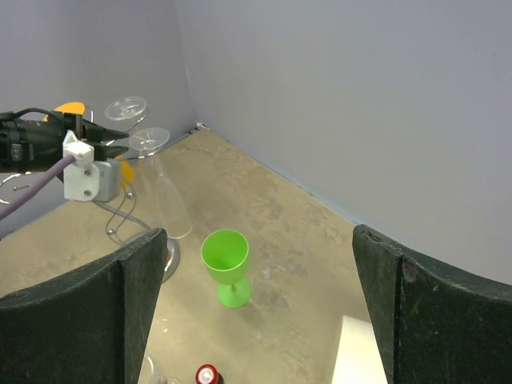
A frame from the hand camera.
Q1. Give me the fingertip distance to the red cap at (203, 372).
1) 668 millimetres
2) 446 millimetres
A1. 2)

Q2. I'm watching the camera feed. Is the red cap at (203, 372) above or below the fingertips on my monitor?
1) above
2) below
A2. 2)

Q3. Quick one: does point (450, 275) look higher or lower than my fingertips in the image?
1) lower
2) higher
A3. 1)

